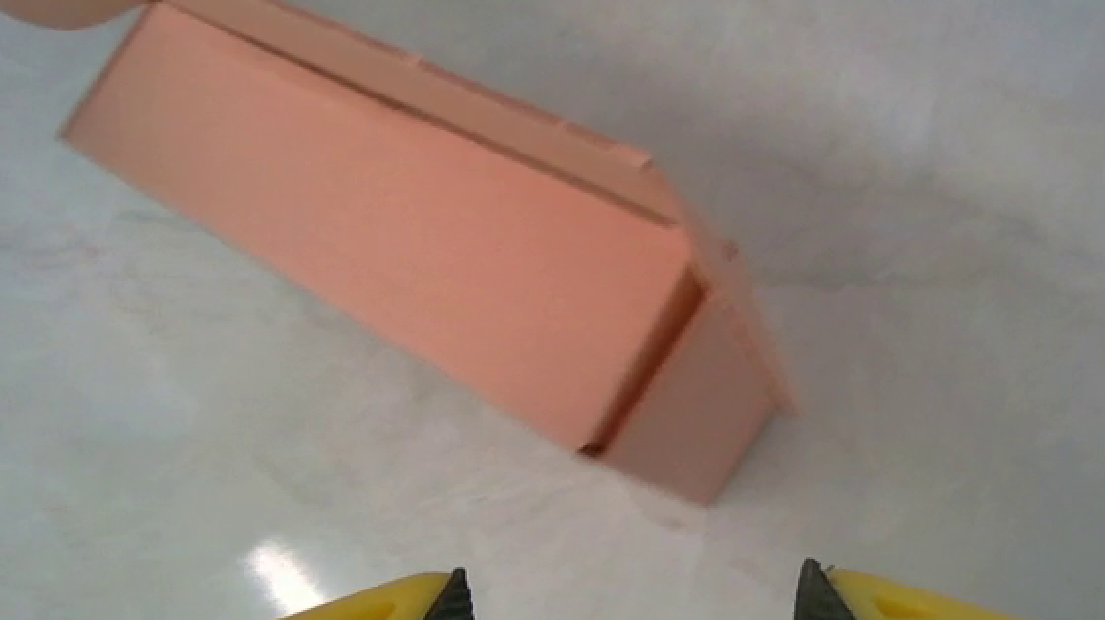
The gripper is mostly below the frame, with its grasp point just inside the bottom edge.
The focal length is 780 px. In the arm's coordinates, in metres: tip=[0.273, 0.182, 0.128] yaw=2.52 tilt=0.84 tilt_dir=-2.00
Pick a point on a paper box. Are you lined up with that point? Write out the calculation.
Paper box: pixel (519, 248)
Spot straight below the gripper: (729, 612)
Error right in the picture ≈ -0.021 m
Error up in the picture ≈ 0.057 m
Picture right, in the arm's axes = (cos(yaw), sin(yaw)) = (cos(2.52), sin(2.52)) = (-0.813, 0.582)
Picture up, in the arm's axes = (-sin(yaw), cos(yaw)) = (-0.582, -0.813)
Move = error right · picture right + error up · picture up = -0.021 · (-0.813, 0.582) + 0.057 · (-0.582, -0.813) = (-0.016, -0.059) m
New position = tip + move = (0.273, 0.182) + (-0.016, -0.059) = (0.257, 0.123) m
Length of the move = √((-0.016)² + (-0.059)²) = 0.061 m
Lined up (within 0.02 m)? 0.061 ≥ 0.02, so no
